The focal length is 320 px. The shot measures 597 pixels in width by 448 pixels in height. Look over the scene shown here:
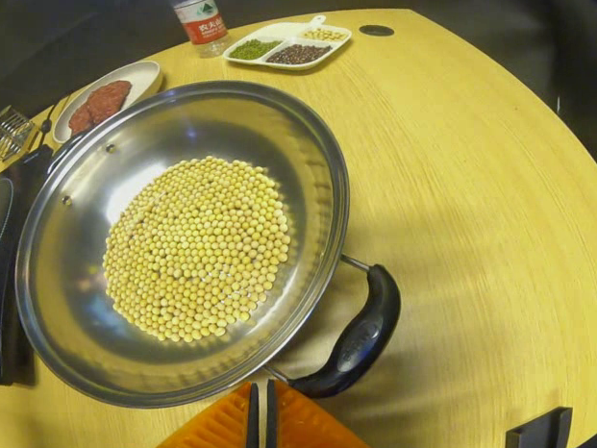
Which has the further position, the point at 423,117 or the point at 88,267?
the point at 423,117

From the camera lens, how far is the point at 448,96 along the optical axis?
30.1 cm

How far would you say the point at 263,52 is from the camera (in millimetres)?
383

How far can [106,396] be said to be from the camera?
0.389 feet

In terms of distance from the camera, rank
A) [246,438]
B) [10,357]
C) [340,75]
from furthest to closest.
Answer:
[340,75] → [10,357] → [246,438]

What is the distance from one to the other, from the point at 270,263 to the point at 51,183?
0.718 ft

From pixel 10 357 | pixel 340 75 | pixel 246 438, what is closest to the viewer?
pixel 246 438

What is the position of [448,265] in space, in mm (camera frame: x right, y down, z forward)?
(115, 32, 212)

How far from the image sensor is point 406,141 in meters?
0.276

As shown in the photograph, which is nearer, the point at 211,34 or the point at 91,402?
the point at 91,402

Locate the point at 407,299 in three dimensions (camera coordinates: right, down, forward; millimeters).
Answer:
(79, 59, 205)

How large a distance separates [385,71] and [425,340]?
34.3cm

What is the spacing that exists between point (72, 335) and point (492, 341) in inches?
12.18

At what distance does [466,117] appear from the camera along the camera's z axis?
0.282 m

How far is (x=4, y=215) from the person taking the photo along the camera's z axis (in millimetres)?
245

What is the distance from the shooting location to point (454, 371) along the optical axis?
0.567 feet

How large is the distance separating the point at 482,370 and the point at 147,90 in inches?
20.22

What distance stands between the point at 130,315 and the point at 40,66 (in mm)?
632

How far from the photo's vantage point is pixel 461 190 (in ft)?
0.793

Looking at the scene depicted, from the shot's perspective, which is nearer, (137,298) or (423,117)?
(137,298)

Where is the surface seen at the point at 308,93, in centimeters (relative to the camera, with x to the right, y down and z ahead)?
(1.5, -17.4, 33.3)

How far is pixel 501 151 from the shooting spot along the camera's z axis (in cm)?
25.6

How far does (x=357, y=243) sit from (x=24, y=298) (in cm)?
26.9
